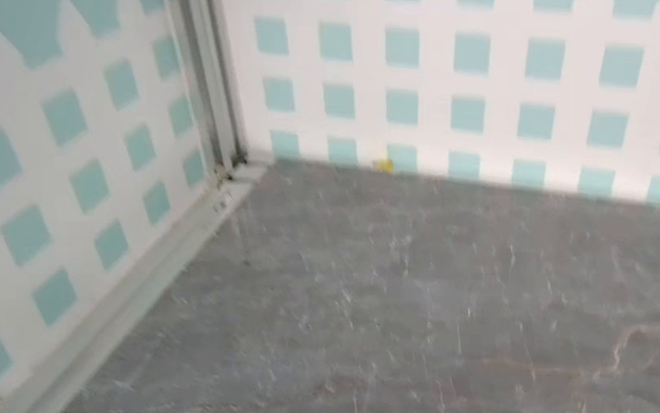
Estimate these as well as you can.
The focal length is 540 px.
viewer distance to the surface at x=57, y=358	15.6 inches.
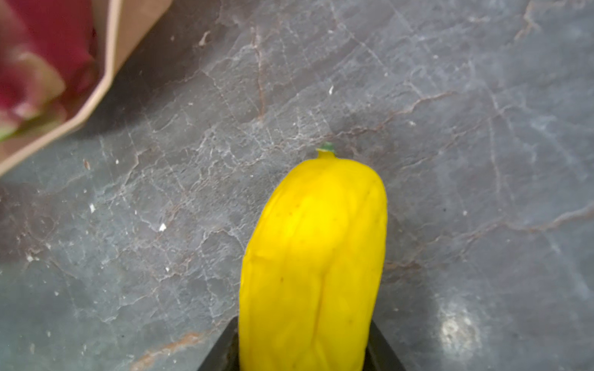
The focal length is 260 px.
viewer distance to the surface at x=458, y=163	3.8 inches.
